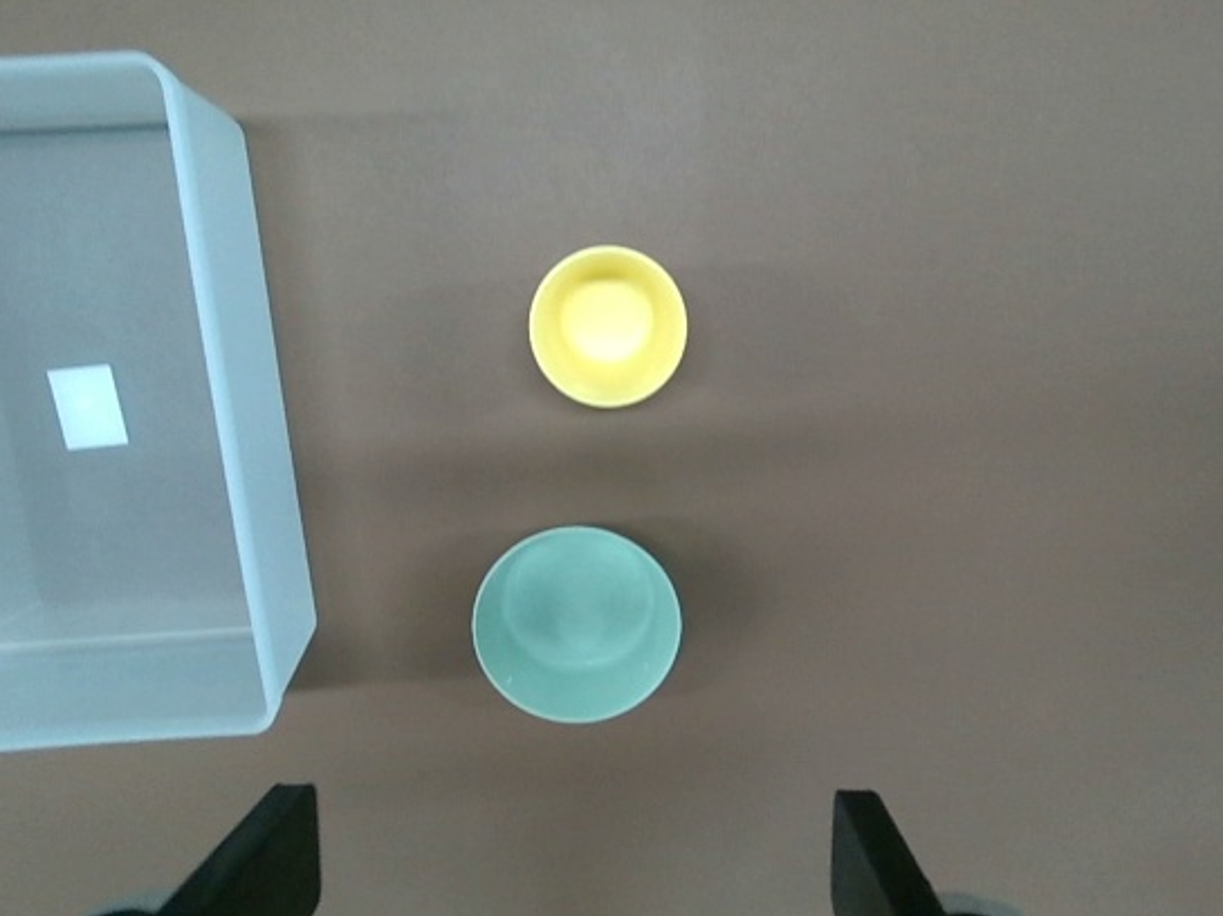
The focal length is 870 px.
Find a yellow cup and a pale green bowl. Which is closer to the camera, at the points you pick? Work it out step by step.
Yellow cup: at (607, 317), depth ≈ 49.0 cm
Pale green bowl: at (575, 609), depth ≈ 54.6 cm
Depths: 49.0 < 54.6
Closer: yellow cup
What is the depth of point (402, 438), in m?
0.515
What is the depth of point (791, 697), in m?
0.573
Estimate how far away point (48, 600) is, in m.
0.528
